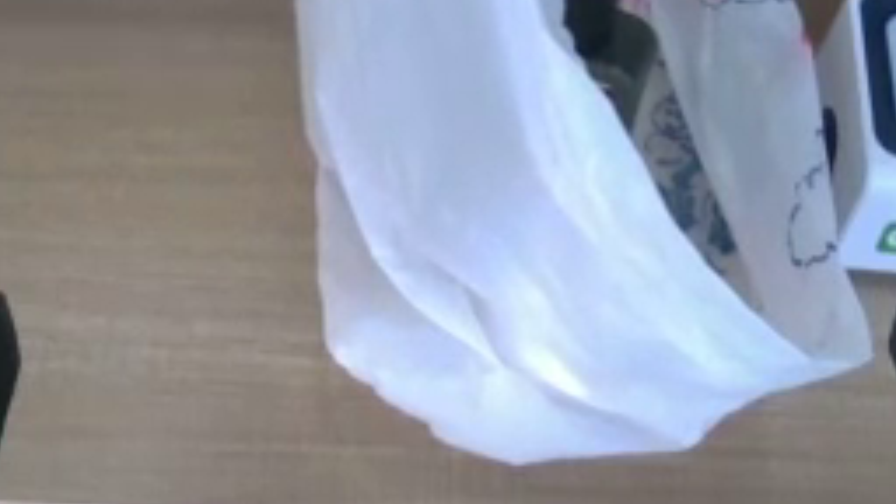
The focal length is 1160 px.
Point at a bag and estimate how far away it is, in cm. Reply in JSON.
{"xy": [540, 320], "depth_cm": 37.2}
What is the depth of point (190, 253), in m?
0.493
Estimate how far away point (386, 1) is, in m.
0.405
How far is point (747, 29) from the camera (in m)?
0.486
